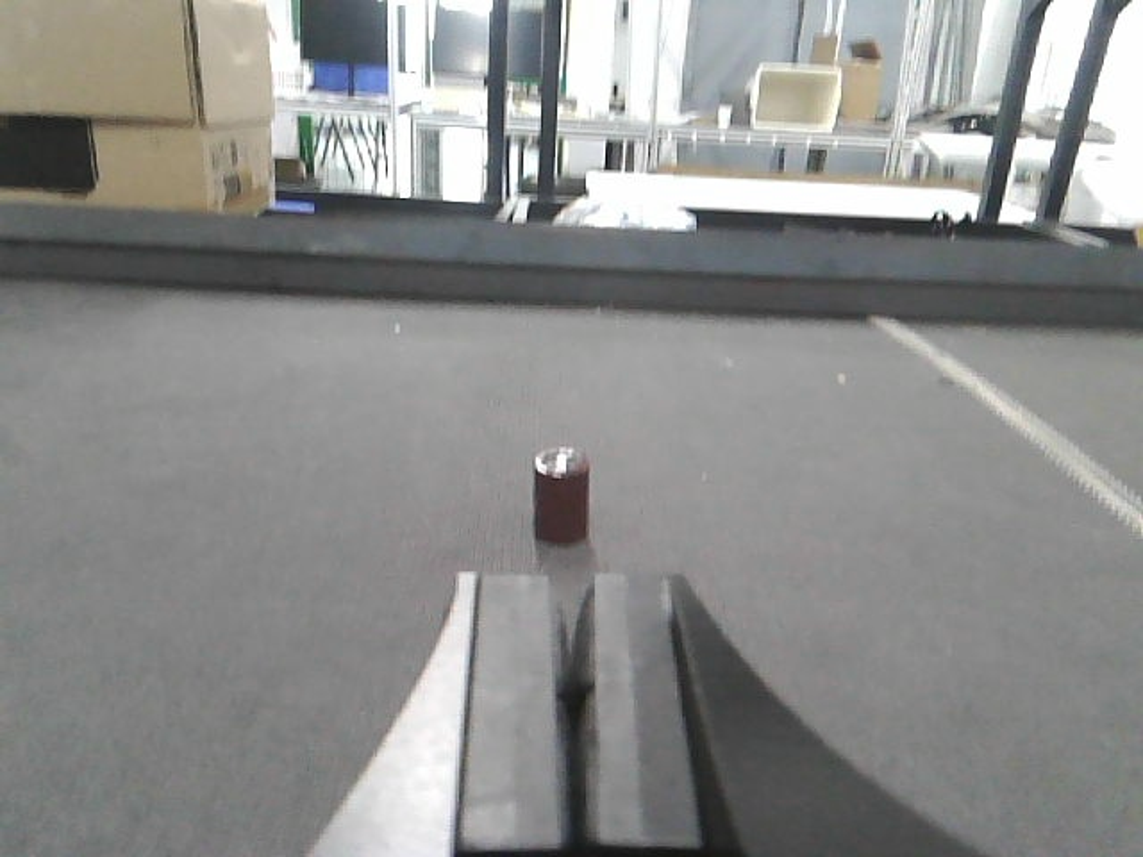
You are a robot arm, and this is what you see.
How far is the capacitor at pixel 563,495 from me, looking through this camera? 45.2 centimetres
How long would the capacitor at pixel 563,495 be if I held it up to a ruler? 5.1 centimetres
How much jaw opening does the capacitor at pixel 563,495 require? 2.8 centimetres
